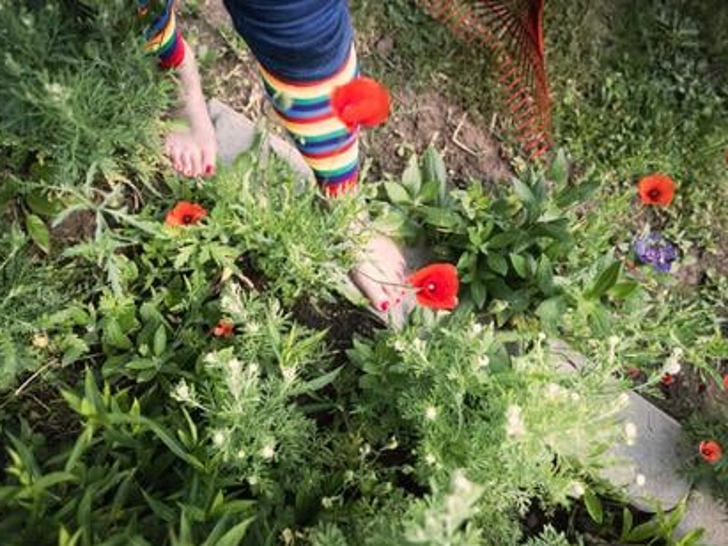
Query: From this vantage point, how far off is the rainbow striped sock at pixel (319, 124)? Round it.
Result: The rainbow striped sock at pixel (319, 124) lies at roughly 133 cm from the camera.
Query: What's the depth of the red poppy flower at pixel (360, 103) in this frame? Round it.
Result: The range from the camera to the red poppy flower at pixel (360, 103) is 126 cm.
Query: How wide should I open the fingers to get around the red poppy flower at pixel (360, 103)? Round it.
Result: The red poppy flower at pixel (360, 103) is approximately 7 cm in width.
Query: 16 cm: is the rainbow striped sock at pixel (319, 124) wider than that?
Result: no
Query: For the log: distance between the red poppy flower at pixel (360, 103) and the rainbow striped sock at pixel (319, 124)? Round it.
Result: distance from the red poppy flower at pixel (360, 103) to the rainbow striped sock at pixel (319, 124) is roughly 8 cm
